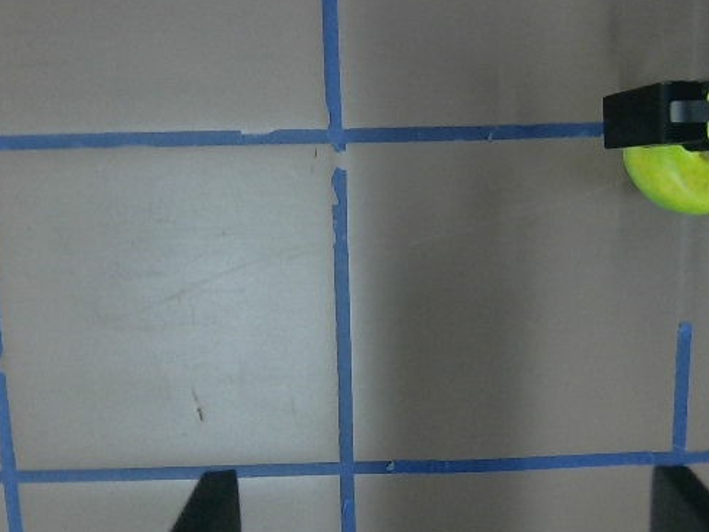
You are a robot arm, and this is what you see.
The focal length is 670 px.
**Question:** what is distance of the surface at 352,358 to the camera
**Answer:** 47.5 cm

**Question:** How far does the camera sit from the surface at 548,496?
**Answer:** 49.2 cm

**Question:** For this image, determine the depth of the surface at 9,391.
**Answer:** 48.6 cm

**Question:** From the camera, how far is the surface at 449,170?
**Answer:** 44.7 cm

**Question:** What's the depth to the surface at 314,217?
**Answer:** 45.6 cm

